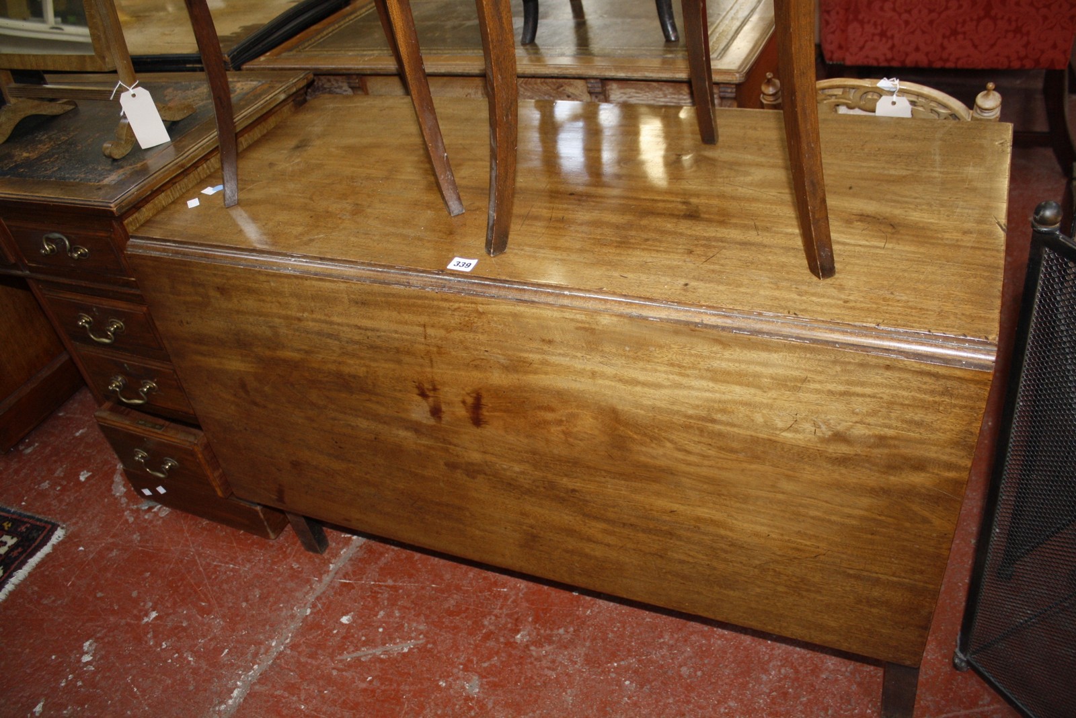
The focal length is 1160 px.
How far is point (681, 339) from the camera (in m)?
1.361
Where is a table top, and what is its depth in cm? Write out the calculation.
Location: (640, 218)
Edge pixels: (163, 212), (1002, 244)
Apparent size = √((1002 - 163)² + (244 - 212)²) = 840 px
True size ≈ 111.0 cm
Depth = focal length × true size / apparent size = 1160 × 111.0 / 840 = 153.3 cm
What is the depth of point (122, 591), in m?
1.957
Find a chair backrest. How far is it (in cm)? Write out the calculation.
Location: (914, 95)
Edge pixels: (818, 93), (998, 107)
Apparent size = √((998 - 818)² + (107 - 93)²) = 181 px
True size ≈ 29.7 cm
Depth = focal length × true size / apparent size = 1160 × 29.7 / 181 = 190.3 cm
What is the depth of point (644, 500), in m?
1.489
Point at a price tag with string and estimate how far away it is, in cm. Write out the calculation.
Location: (142, 115)
Edge pixels: (121, 82), (159, 144)
Apparent size = √((159 - 121)² + (144 - 82)²) = 73 px
True size ≈ 11.0 cm
Depth = focal length × true size / apparent size = 1160 × 11.0 / 73 = 174.8 cm
